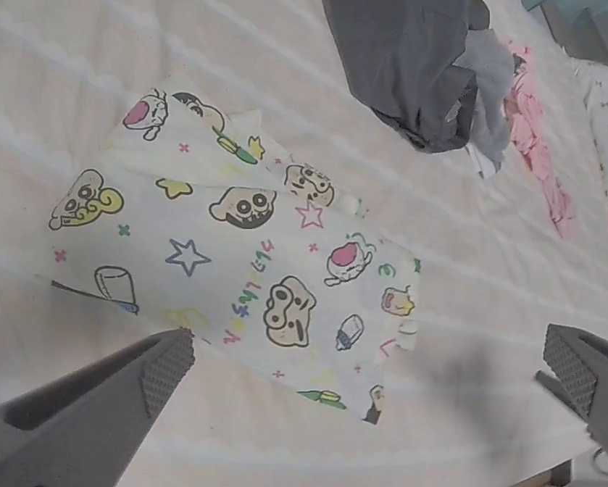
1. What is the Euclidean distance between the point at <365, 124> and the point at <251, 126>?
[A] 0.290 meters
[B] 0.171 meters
[B]
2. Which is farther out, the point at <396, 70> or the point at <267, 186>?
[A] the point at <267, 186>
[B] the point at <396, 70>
[B]
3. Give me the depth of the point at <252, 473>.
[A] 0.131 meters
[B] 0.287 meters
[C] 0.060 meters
[B]
